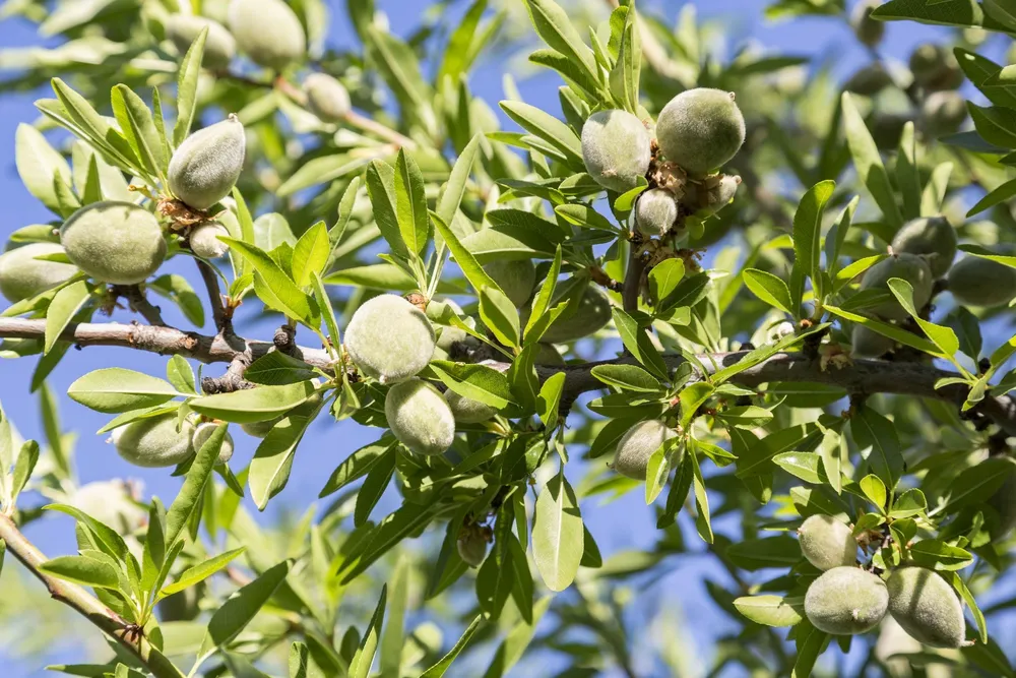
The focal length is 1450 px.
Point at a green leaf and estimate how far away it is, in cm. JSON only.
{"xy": [870, 164], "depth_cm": 52.3}
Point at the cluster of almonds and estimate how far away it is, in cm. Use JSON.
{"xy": [873, 593], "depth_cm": 42.3}
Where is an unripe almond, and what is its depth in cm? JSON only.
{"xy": [114, 242], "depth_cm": 43.0}
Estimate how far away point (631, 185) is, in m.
0.42
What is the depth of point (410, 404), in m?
0.40
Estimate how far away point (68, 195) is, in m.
0.50
